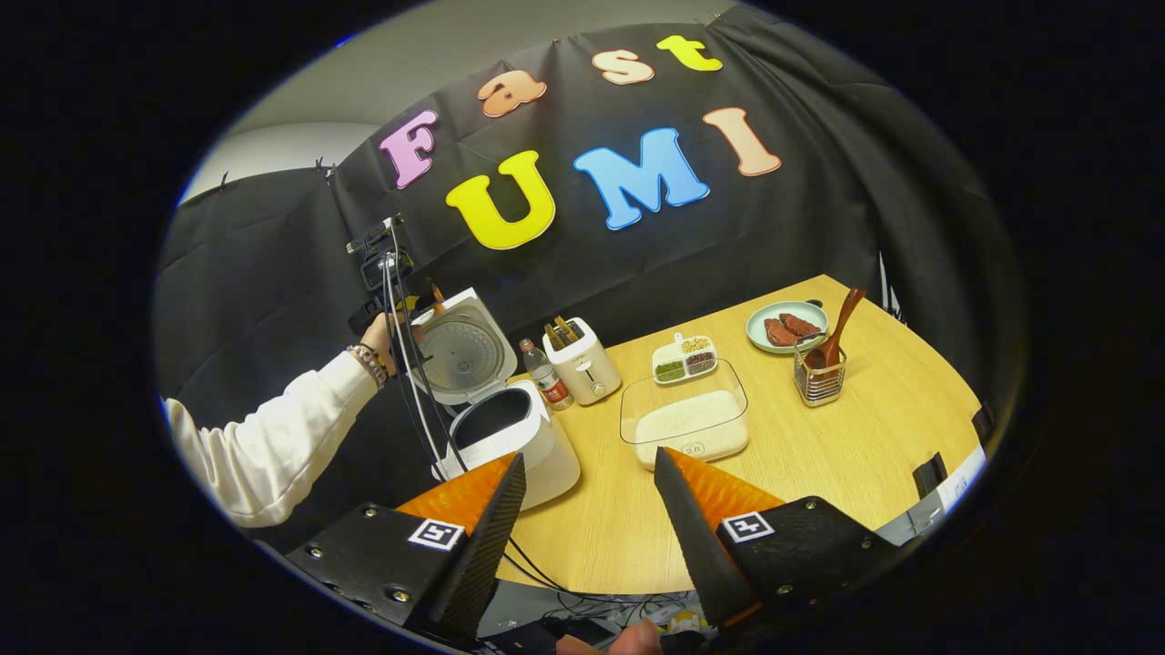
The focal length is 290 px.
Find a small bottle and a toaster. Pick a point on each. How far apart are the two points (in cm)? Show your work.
Small bottle: at (540, 369), depth ≈ 67.8 cm
Toaster: at (584, 367), depth ≈ 64.8 cm
Gap across the image ≈ 10.6 cm
Depth gap = 67.8 − 64.8 = 3.0 cm
Straight-line distance = √(gap across the image² + depth gap²) = √(10.6² + 3.0²) = 11.0 cm
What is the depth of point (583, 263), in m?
0.866
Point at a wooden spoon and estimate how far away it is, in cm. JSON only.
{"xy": [823, 357], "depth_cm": 35.4}
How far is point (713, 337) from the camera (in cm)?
71.1
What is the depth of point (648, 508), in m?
0.375
